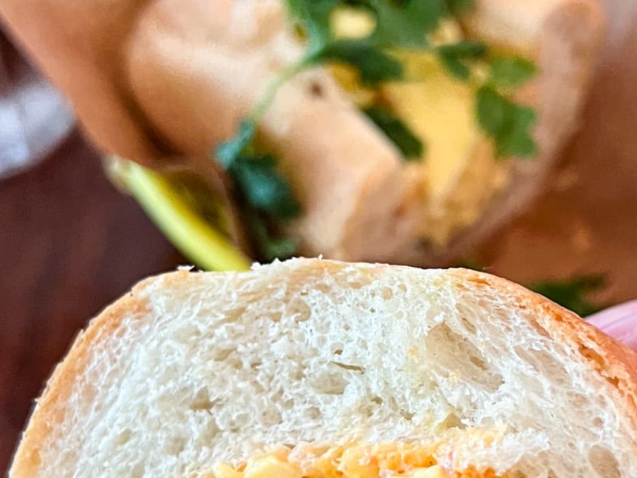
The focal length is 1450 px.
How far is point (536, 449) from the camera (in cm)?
18.7
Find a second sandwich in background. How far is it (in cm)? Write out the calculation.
Position in the image: (371, 88)
Edges: (131, 88), (583, 88)
Apparent span = 583 − 131 = 452 px
True span ≈ 9.9 cm
Depth = focal length × true span / apparent span = 1450 × 9.9 / 452 = 31.8 cm
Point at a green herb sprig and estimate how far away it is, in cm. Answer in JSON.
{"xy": [373, 52], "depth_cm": 31.1}
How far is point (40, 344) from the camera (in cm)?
29.6
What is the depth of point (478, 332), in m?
0.185
